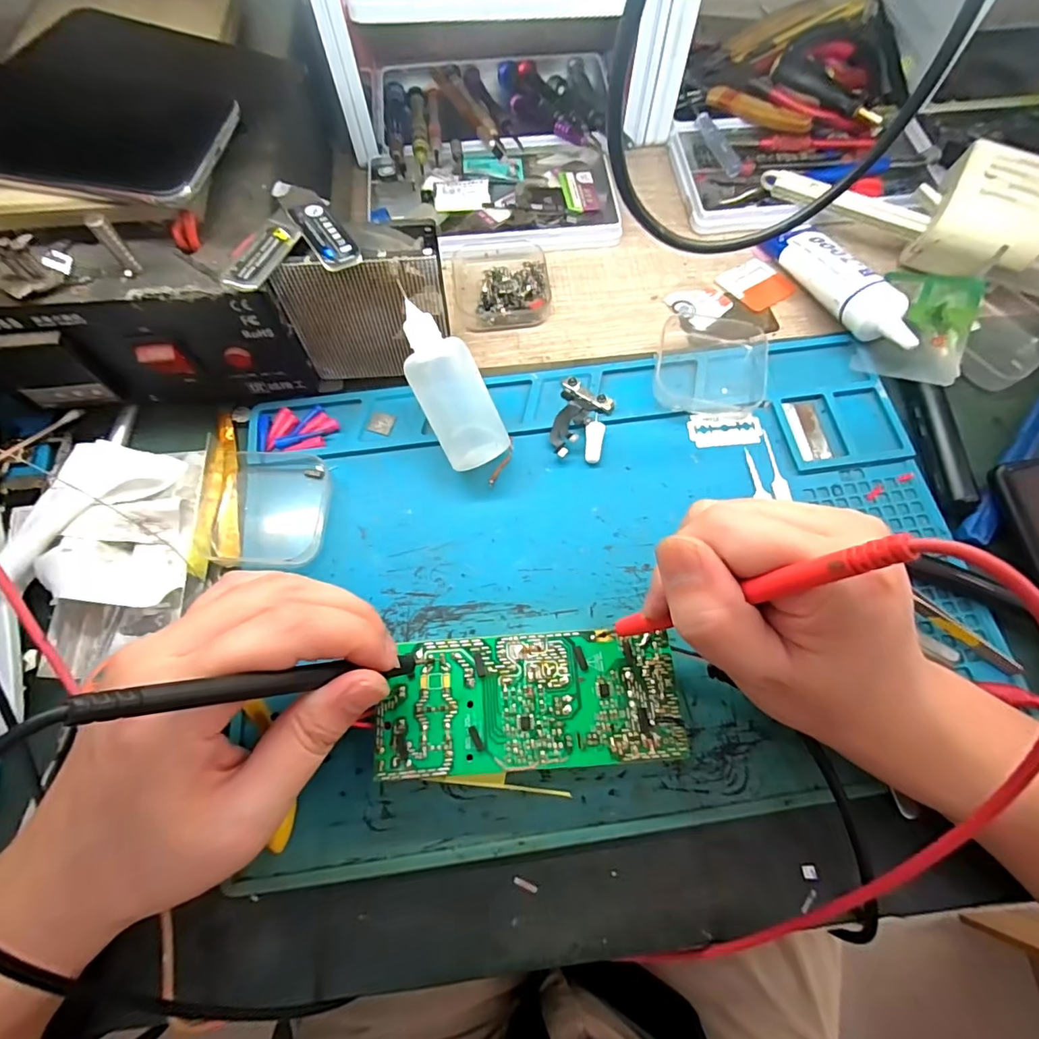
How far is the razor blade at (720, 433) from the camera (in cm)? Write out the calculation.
Opposite edges: (687, 432), (762, 428)
True span ≈ 4.4 cm
Span in the image = √((762 - 687)² + (432 - 428)²) = 75 px
Focal length ≈ 510 px
Depth = focal length · true span / span in the image = 510 · 4.4 / 75 = 29.9 cm
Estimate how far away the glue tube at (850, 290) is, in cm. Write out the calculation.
Opposite edges: (790, 232), (914, 348)
True span ≈ 10.7 cm
Span in the image = √((914 - 790)² + (348 - 232)²) = 170 px
Depth = focal length · true span / span in the image = 510 · 10.7 / 170 = 32.1 cm
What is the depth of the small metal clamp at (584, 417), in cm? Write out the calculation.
Opposite edges: (577, 379), (559, 458)
True span ≈ 4.8 cm
Span in the image = √((577 - 559)² + (458 - 379)²) = 81 px
Depth = focal length · true span / span in the image = 510 · 4.8 / 81 = 30.2 cm
